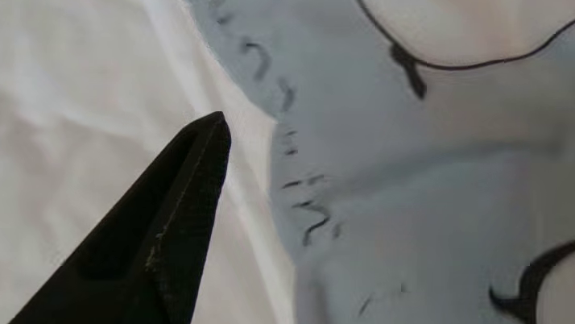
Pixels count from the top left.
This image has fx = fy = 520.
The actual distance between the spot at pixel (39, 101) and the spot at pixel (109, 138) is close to 5.9 cm.
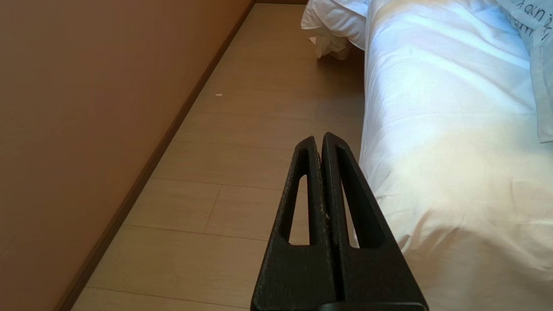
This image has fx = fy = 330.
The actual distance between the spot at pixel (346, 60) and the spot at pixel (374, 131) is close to 134.2 cm.
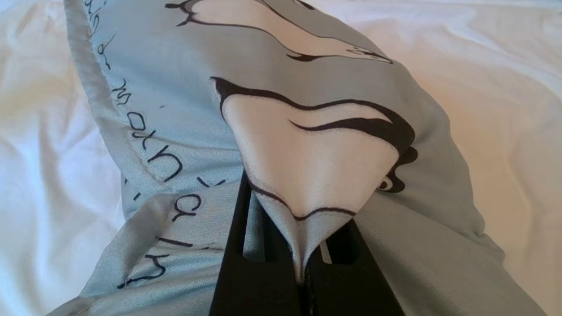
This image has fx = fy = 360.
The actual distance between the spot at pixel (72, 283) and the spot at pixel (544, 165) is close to 52.6 cm.
